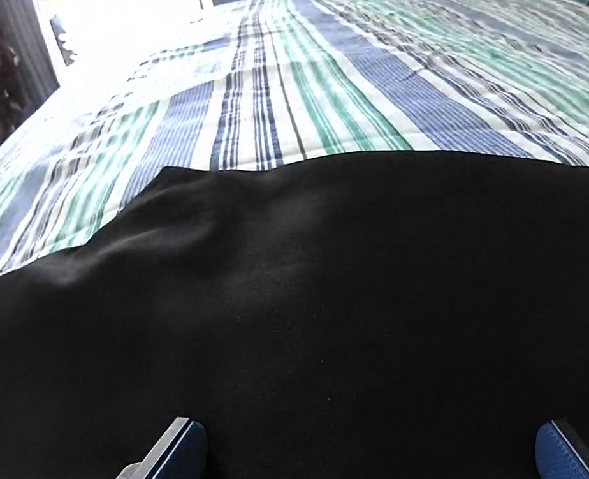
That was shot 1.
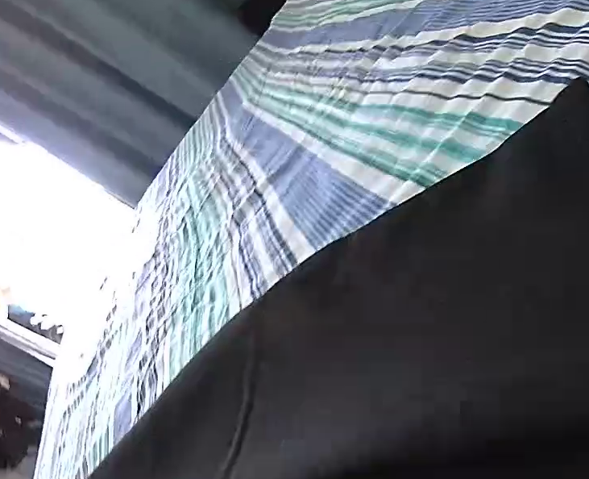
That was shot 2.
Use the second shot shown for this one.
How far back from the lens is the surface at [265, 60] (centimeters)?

120.4 centimetres

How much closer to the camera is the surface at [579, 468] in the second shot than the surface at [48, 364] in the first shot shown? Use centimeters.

3.0 centimetres

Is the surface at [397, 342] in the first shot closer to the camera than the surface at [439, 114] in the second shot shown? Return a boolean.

true

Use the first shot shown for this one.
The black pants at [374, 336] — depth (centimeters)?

11.2 centimetres

